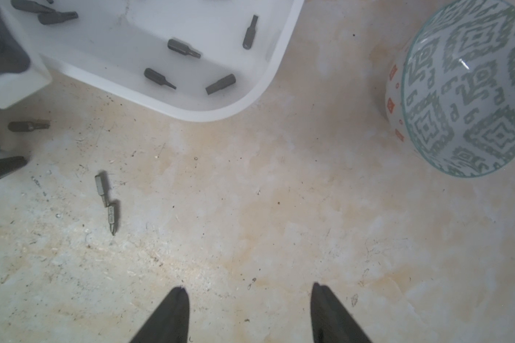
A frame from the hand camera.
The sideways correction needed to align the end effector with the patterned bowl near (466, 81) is 7 in to the right.
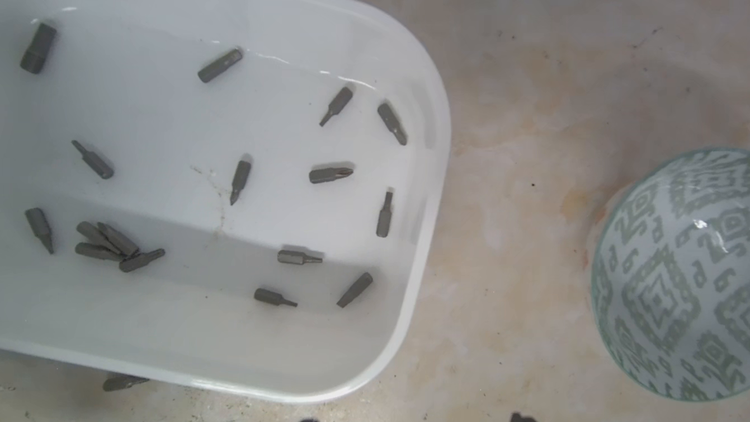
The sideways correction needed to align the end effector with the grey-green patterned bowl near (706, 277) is 7 in to the right.
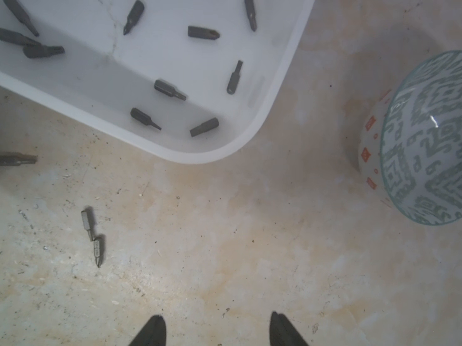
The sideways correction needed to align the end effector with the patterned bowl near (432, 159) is 8 in to the right.
